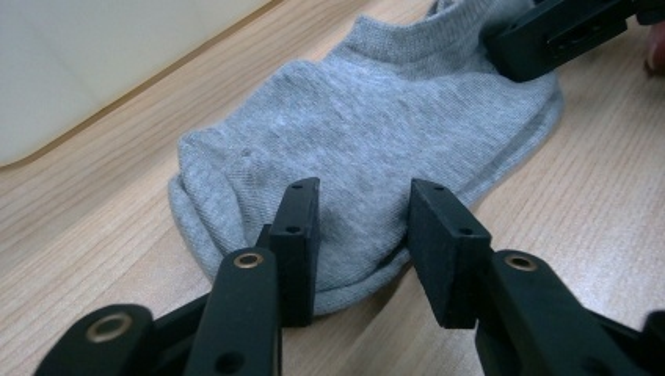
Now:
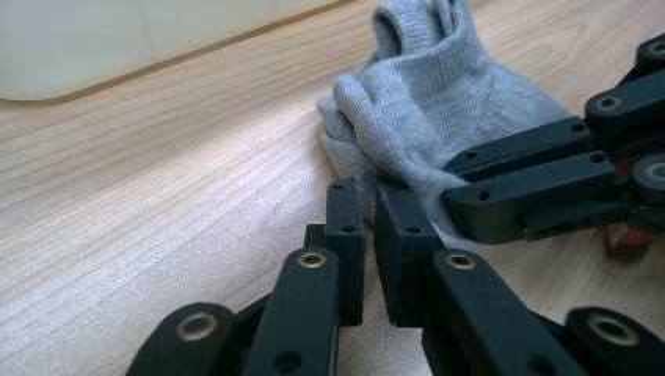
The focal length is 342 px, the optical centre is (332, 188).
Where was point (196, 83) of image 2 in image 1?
[143, 116]
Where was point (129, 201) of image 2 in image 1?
[89, 233]
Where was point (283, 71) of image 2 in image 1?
[220, 84]
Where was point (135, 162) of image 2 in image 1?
[93, 198]
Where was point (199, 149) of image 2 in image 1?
[147, 175]
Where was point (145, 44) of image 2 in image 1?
[85, 94]
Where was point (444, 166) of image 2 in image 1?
moved
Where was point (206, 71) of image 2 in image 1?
[150, 102]
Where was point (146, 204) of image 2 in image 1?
[103, 233]
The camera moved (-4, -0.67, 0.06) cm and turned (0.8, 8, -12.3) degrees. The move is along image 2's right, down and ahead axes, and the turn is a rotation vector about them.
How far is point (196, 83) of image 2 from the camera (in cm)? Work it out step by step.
Match in image 1: (143, 116)
Lens distortion: small
With the camera's turn undone = (143, 116) rotated by (-0.8, -8, 12.3) degrees = (98, 67)
Disparity in x = 98 - 196 = -98 px
Pixels from centre = 98 - 332 = -234 px
Depth = (focal length * move right - pixels from centre * move ahead) / disparity = (342 * (-4) - (-234) * 0.06) / (-98) = (-1368 - (-14.04)) / (-98) = -1353.96 / (-98) = 13.8 cm
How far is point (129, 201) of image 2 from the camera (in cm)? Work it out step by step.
Match in image 1: (89, 233)
Lens distortion: small
With the camera's turn undone = (89, 233) rotated by (-0.8, -8, 12.3) degrees = (3, 179)
Disparity in x = 3 - 129 = -126 px
Pixels from centre = 3 - 332 = -329 px
Depth = (focal length * move right - pixels from centre * move ahead) / disparity = (342 * (-4) - (-329) * 0.06) / (-126) = (-1368 - (-19.74)) / (-126) = -1348.26 / (-126) = 10.7 cm
